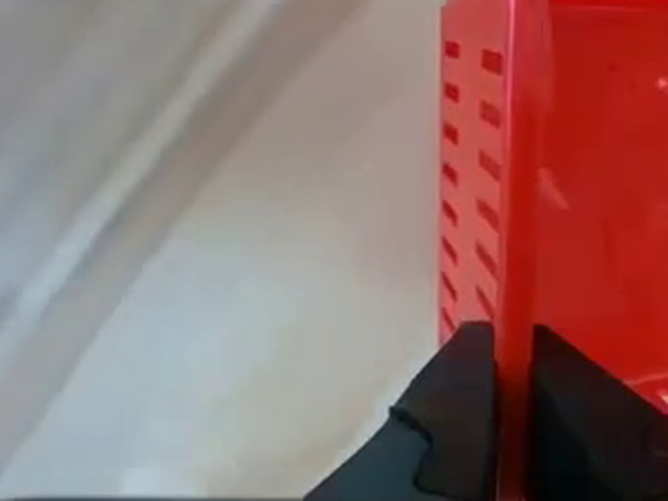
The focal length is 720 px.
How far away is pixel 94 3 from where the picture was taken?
0.172 m

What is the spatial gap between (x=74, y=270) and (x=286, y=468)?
0.082 m

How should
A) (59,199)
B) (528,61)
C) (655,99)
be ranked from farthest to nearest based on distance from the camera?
1. (59,199)
2. (655,99)
3. (528,61)

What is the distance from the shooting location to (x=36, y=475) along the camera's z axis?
0.207 m

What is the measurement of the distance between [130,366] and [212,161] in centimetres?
5.9

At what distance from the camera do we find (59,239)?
0.617 ft

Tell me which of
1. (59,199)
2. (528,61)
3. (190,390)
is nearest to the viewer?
(528,61)

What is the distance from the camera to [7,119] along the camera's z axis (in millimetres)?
177

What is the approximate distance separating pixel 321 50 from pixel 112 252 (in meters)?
0.073

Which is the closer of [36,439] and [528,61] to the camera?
[528,61]

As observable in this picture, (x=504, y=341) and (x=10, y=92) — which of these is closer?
(x=504, y=341)

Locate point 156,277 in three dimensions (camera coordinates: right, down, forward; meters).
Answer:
(-0.044, 0.007, 0.194)

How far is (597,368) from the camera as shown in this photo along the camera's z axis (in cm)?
8.4

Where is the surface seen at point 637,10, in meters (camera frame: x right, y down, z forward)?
(0.070, -0.056, 0.157)

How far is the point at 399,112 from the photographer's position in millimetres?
190

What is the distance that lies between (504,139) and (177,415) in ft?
0.498

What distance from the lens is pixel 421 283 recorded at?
0.677ft

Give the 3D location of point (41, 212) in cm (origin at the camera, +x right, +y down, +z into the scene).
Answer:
(-6.9, -0.9, 18.5)

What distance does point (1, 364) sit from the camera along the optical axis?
19.6cm

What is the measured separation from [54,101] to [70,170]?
0.65 inches

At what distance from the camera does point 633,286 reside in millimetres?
178

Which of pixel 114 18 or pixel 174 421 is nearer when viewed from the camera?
pixel 114 18
